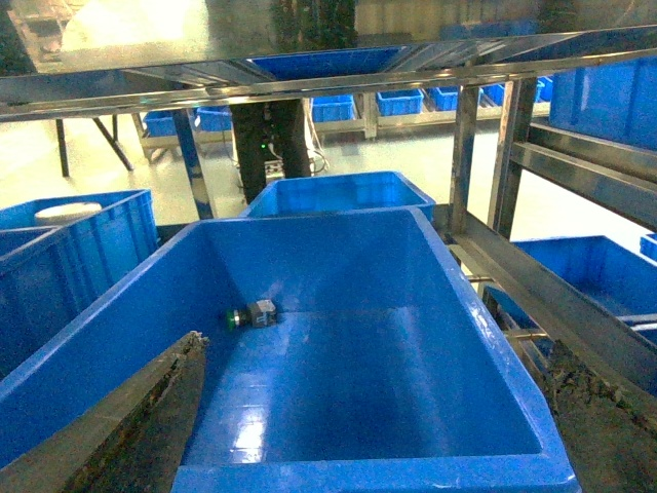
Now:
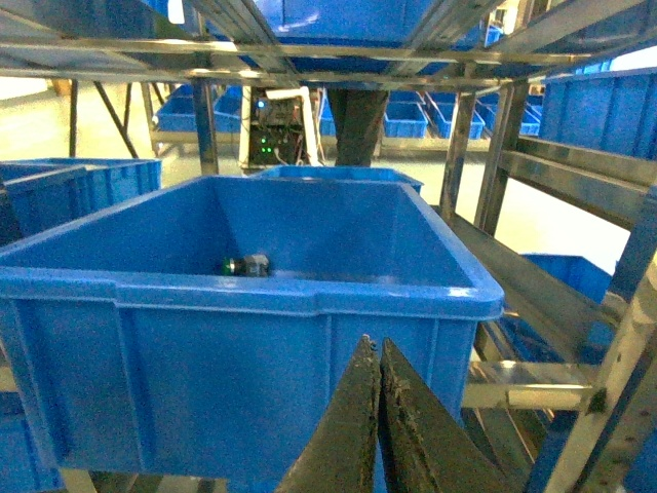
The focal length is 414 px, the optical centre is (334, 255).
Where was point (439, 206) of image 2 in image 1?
[450, 206]
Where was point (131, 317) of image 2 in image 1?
out of view
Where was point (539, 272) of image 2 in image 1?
[573, 292]
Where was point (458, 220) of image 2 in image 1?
[471, 220]
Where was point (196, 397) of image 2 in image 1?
out of view
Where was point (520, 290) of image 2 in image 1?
[552, 308]
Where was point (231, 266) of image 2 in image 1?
[235, 319]
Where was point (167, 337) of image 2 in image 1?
out of view
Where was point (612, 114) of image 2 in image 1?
[636, 94]
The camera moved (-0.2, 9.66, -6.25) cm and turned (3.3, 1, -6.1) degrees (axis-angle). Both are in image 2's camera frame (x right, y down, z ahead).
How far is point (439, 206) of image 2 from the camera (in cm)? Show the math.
Match in image 1: (450, 206)
Lens distortion: small
Without the rotation = (450, 206) rotated by (-3.3, -1, 6.1) degrees = (445, 242)
Disparity in y = 242 - 206 = 36 px
Pixels from centre = 242 - 255 = -13 px
Depth = (focal length × move down - pixels from centre × move ahead) / disparity = (414 × 9.66 - (-13) × (-6.25)) / 36 = (3999.24 - 81.25) / 36 = 3917.99 / 36 = 108.8 cm
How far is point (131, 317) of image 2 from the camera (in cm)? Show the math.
Match in image 1: out of view, so can't triangulate
Depth ≈ 26.0 cm
